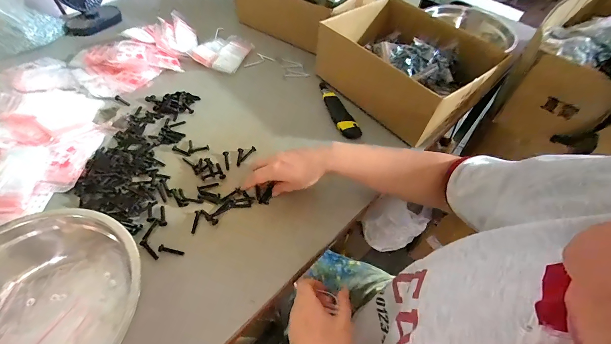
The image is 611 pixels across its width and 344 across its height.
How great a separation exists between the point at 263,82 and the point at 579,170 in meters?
0.596

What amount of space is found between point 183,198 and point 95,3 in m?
0.695

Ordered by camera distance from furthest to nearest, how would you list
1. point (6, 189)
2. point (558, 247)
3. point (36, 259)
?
point (6, 189), point (36, 259), point (558, 247)

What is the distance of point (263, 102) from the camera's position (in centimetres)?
65.1

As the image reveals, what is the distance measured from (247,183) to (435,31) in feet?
1.852

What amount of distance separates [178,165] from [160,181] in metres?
0.042

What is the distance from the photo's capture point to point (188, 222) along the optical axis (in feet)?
1.534

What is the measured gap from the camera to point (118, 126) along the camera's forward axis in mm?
575

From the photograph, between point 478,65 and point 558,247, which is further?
point 478,65

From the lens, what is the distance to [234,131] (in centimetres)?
59.2

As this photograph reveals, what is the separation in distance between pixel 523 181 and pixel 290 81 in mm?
532

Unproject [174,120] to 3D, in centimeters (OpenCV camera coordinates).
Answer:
(-27.6, -10.8, 60.7)

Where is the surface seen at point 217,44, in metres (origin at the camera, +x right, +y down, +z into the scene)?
(-0.228, -0.331, 0.749)

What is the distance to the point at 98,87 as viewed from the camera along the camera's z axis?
62.6 cm

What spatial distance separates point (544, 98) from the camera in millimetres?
537

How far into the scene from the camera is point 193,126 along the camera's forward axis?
23.50 inches

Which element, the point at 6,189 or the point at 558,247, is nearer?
the point at 558,247

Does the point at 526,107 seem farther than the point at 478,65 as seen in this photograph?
No

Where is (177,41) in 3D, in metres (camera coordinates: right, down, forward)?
(-0.323, -0.329, 0.726)

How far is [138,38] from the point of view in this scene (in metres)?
0.705

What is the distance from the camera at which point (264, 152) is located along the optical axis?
21.85 inches

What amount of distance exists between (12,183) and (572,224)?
73.8cm

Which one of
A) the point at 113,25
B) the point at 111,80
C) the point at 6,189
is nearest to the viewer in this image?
the point at 6,189
